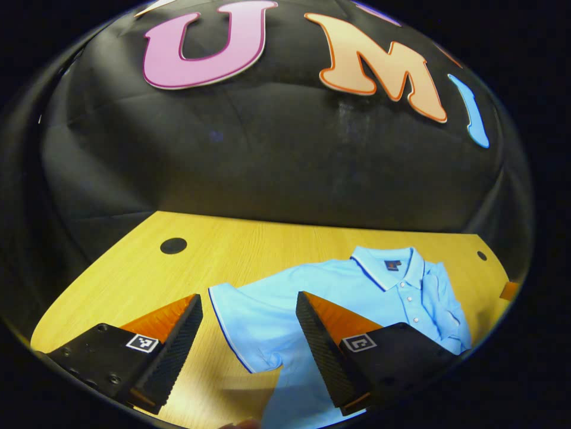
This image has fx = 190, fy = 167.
<question>Please tell me the depth of pixel <214, 297> as seen from the camera. In centimetres, please. Number only.</question>
<answer>20.5</answer>
<question>Calculate the distance from pixel <287, 263> to pixel <376, 113>. In centimetres, please. Number only.</question>
<answer>34.7</answer>
<question>More than 51 cm between the camera and pixel <368, 297>?</question>
<answer>No</answer>
<question>Need to know the nearer one: pixel <326, 265> or pixel <160, 279>.</question>
<answer>pixel <160, 279></answer>
<question>Which one is deeper in the image, pixel <194, 230> or pixel <376, 113>?</question>
<answer>pixel <194, 230></answer>
<question>From the camera, how far is pixel <287, 263>, in centimetres? Number only.</question>
<answer>29.6</answer>
